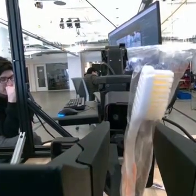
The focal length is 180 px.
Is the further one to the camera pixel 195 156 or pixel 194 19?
pixel 194 19

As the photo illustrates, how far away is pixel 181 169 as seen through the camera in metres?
0.066

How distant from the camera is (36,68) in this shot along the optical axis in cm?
575.7

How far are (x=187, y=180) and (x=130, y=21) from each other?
1242 millimetres

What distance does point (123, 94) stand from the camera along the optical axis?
25.7 cm

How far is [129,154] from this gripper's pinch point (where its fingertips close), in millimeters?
18

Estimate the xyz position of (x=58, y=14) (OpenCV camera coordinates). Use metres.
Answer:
(-1.112, -2.383, 5.147)

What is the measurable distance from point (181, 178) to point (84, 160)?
3.9 cm

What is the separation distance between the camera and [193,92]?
5.770 meters

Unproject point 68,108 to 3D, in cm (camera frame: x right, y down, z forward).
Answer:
(-19.1, 7.0, 118.2)

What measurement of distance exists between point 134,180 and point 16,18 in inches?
28.14

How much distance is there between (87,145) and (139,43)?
1130 millimetres

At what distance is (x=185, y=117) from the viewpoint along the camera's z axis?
13.360 ft

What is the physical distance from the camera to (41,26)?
5.271 m

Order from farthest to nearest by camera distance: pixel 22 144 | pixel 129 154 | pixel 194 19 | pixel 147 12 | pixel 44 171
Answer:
1. pixel 194 19
2. pixel 147 12
3. pixel 22 144
4. pixel 129 154
5. pixel 44 171

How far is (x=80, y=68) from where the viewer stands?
19.045 ft

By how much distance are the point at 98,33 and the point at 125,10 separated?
1.034 meters

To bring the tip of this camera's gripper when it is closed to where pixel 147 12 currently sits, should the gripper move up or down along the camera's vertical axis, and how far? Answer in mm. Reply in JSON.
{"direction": "up", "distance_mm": 504}

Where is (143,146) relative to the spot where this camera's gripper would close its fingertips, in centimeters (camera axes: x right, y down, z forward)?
(0.8, 1.1, 0.0)

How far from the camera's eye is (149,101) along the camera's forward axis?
0.312ft

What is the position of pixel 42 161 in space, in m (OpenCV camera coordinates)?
(-0.208, 0.243, 0.688)

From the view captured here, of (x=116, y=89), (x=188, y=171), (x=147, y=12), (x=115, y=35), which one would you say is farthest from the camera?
(x=115, y=35)

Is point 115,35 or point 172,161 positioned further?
point 115,35

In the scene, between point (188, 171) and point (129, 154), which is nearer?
point (188, 171)

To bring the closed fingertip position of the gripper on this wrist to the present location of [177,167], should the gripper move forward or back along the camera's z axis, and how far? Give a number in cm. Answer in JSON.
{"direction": "back", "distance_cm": 3.9}

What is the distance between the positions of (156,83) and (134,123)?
0.091 feet

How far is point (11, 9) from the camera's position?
65.5 centimetres
